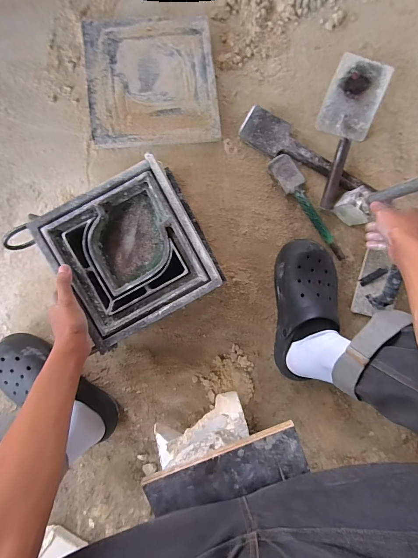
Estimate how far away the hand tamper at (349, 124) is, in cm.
60.7
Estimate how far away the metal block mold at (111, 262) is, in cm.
48.7
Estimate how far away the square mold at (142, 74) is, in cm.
59.8
